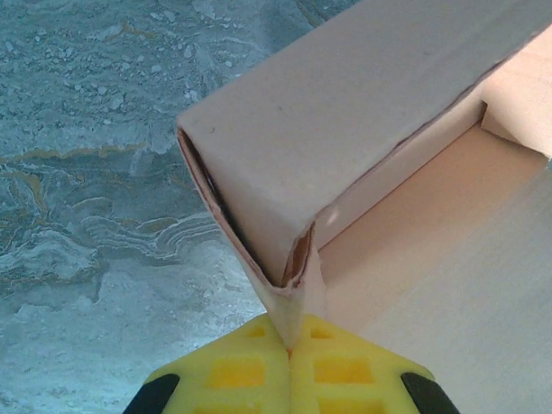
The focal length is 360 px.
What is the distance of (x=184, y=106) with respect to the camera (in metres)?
0.158

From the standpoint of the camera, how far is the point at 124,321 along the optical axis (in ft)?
0.524

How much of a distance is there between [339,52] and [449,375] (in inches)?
5.50

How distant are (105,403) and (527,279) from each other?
0.198 metres

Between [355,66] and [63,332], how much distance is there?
162 millimetres

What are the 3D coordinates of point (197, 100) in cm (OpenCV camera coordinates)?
(-3.5, -4.8, 15.9)

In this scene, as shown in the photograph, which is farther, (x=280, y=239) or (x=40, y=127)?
(x=40, y=127)

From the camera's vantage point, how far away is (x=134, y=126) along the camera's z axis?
155mm

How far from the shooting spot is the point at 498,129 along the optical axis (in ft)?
0.532

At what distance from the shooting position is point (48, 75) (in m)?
0.148

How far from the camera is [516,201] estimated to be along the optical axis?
16.3 cm

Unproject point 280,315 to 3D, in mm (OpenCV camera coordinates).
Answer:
(1, 22, 73)

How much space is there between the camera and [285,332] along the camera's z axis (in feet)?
0.257

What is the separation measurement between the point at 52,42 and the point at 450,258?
194 millimetres

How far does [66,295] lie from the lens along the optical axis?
0.155 meters

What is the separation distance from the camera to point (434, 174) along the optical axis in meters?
0.163

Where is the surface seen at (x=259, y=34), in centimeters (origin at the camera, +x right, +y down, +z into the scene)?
(-0.8, -7.9, 16.2)

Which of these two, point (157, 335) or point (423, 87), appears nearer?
point (423, 87)

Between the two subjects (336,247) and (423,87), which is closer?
(423,87)

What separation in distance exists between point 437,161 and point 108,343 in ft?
0.566

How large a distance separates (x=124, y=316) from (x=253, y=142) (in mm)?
131
